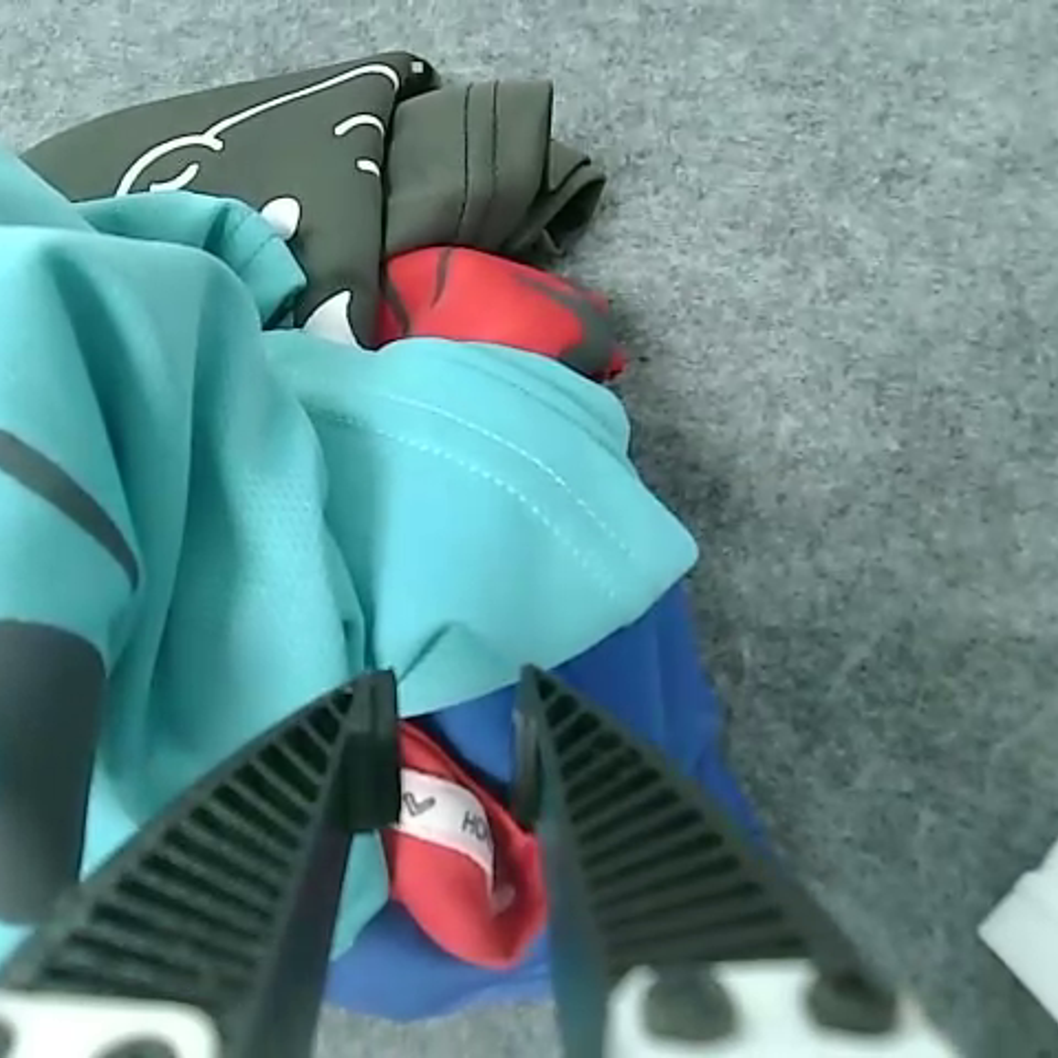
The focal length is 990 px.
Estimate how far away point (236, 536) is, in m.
0.138
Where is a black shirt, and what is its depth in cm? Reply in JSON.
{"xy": [258, 131], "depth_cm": 22.4}
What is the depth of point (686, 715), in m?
0.193
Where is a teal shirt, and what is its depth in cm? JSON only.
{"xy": [84, 439], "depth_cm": 11.6}
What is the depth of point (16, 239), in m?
0.118
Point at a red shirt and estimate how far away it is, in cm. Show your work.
Position in the image: (492, 309)
Opposite edges: (391, 290), (611, 326)
Size in the image = sqrt((611 - 391)**2 + (326 - 290)**2) = 223 px
True size ~ 4.7 cm
Distance = focal length * true size / size in the image = 990 * 4.7 / 223 = 20.9 cm
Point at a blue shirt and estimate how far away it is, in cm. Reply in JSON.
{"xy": [657, 671], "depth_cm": 18.1}
